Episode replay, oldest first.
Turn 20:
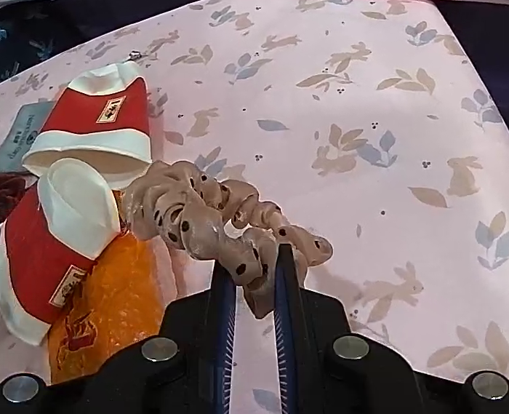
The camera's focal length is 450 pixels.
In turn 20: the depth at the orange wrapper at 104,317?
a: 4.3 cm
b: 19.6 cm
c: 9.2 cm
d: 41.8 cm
b
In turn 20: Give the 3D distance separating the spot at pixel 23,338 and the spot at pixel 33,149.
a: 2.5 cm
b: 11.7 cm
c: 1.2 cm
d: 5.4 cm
b
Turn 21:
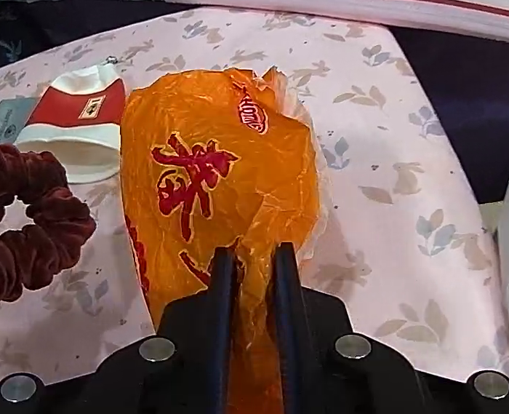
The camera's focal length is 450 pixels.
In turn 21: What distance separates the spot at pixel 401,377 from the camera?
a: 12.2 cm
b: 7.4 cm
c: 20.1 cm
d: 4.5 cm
b
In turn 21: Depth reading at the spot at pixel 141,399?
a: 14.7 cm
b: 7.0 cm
b
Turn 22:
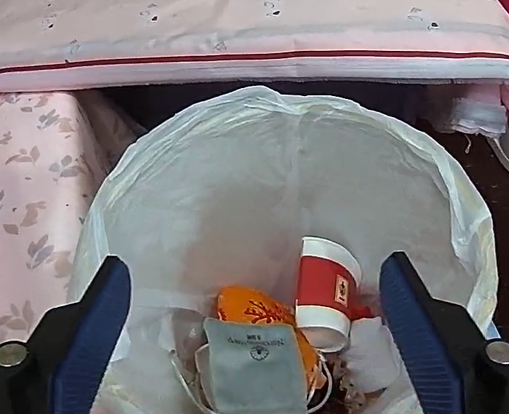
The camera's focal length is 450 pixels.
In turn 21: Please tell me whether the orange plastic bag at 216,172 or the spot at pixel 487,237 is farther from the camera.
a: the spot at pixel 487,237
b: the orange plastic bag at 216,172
a
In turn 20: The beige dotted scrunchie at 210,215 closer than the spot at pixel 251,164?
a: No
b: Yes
b
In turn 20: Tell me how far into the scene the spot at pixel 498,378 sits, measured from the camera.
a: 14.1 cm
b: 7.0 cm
b
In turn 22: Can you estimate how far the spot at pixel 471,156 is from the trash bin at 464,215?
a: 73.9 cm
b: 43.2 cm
b
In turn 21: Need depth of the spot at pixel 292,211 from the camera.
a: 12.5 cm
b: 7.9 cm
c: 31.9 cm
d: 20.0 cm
a
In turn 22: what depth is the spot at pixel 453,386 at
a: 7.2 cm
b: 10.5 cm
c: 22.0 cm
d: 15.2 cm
a
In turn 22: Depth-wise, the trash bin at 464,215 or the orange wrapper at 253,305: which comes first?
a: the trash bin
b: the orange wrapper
a
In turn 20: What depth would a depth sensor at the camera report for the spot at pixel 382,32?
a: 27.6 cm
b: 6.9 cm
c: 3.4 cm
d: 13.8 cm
a
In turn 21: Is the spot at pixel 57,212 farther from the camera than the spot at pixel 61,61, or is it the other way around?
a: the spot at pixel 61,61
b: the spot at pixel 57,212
a
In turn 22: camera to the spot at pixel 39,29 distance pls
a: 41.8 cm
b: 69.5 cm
a
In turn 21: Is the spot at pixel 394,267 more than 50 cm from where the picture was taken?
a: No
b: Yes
a
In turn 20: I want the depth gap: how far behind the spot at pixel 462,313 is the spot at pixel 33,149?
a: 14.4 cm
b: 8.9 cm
b
